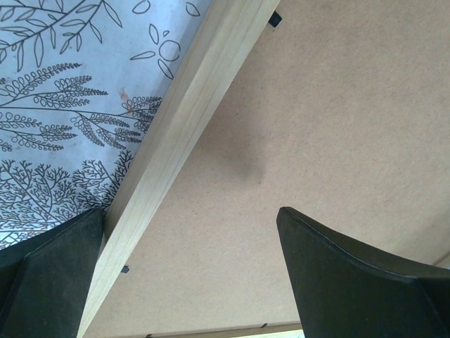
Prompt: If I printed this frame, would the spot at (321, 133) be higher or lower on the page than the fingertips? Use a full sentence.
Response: In the frame, the spot at (321, 133) appears higher than the fingertips.

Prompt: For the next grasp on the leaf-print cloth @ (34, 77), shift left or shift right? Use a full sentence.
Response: To bring the tool in line with the leaf-print cloth, nudge it left.

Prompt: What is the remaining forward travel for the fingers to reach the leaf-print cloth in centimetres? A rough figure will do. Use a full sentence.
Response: Depth-wise, along the approach, the leaf-print cloth lies in front of the fingers by 1 centimeter.

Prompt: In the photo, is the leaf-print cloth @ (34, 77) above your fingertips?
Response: Yes.

